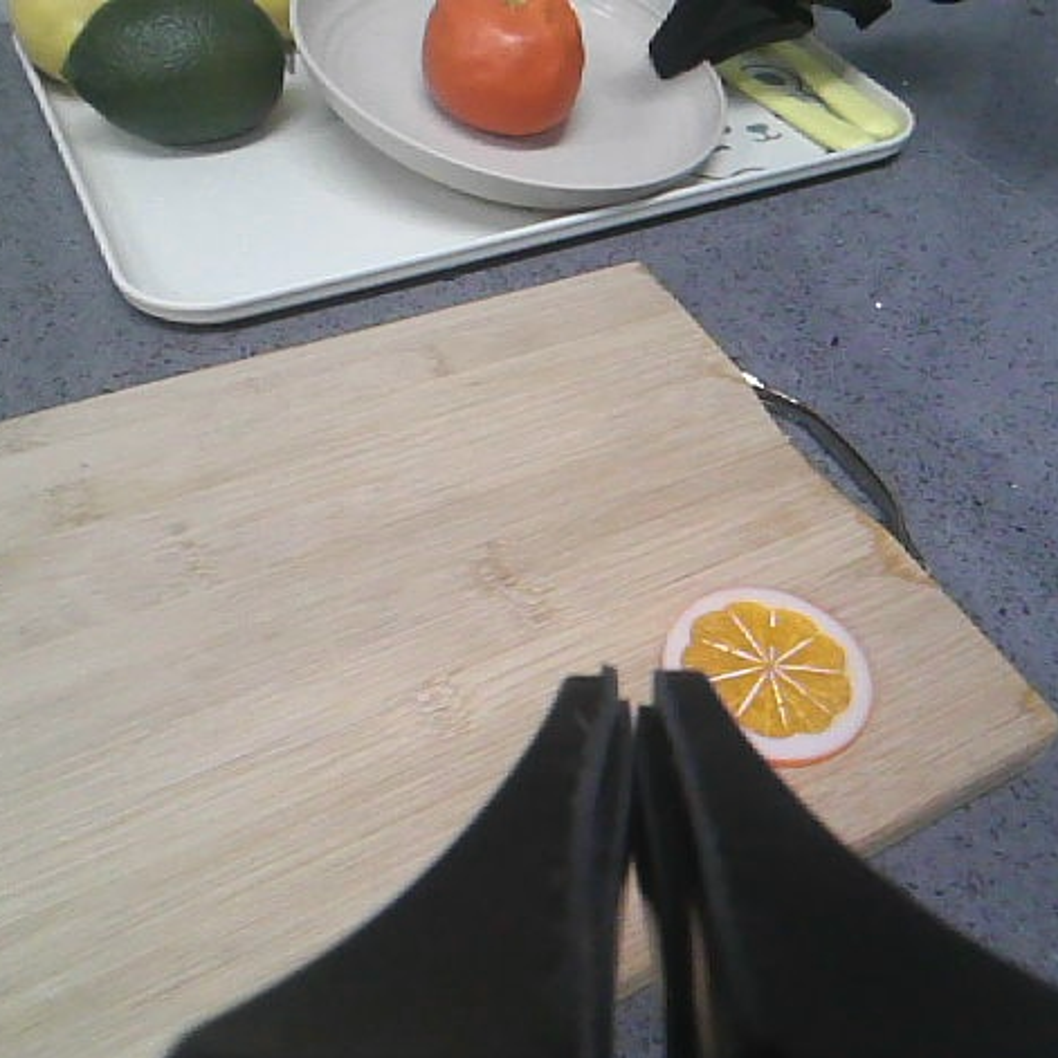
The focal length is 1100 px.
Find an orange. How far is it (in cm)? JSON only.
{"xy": [789, 672], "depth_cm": 30.5}
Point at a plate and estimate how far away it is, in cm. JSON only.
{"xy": [639, 133], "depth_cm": 53.4}
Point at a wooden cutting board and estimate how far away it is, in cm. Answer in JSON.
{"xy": [254, 616], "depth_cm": 31.0}
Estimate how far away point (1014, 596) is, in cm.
35.9
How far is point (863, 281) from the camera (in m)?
0.474
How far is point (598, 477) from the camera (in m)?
0.359
